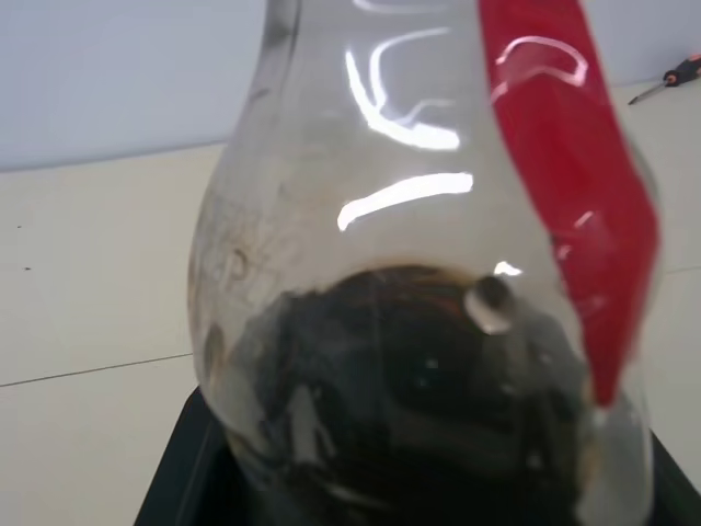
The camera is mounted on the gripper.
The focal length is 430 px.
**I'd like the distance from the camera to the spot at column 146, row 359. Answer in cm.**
19.9 cm

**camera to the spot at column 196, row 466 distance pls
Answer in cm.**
6.2 cm

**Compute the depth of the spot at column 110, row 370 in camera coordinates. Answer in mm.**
195 mm

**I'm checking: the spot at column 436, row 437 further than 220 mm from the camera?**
no

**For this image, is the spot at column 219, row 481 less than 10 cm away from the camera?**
yes

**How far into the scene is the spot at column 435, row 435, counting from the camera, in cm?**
9.5 cm

